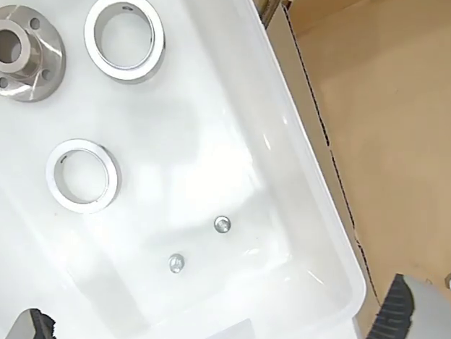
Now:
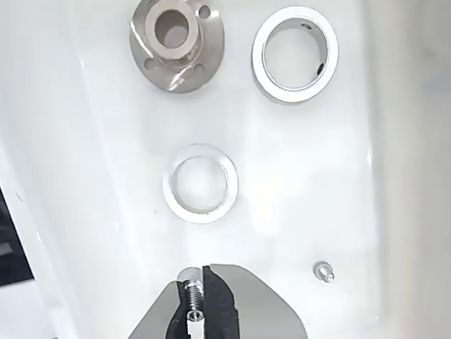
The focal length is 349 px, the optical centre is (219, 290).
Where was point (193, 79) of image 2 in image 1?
[45, 84]
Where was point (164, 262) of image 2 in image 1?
[77, 258]
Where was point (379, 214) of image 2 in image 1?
[255, 158]
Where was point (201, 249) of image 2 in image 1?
[103, 236]
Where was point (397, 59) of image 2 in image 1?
[220, 13]
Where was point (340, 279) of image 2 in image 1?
[242, 228]
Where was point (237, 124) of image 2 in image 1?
[99, 113]
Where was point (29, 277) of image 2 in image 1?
hidden
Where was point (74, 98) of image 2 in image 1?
out of view
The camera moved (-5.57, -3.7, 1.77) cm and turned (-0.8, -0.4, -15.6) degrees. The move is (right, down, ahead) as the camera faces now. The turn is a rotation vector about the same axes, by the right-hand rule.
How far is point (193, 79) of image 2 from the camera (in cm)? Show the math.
Match in image 1: (45, 84)
Lens distortion: too large to triangulate
Depth ≈ 20.7 cm
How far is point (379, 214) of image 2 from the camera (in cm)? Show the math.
Match in image 1: (255, 158)
Lens distortion: too large to triangulate
Depth ≈ 23.1 cm
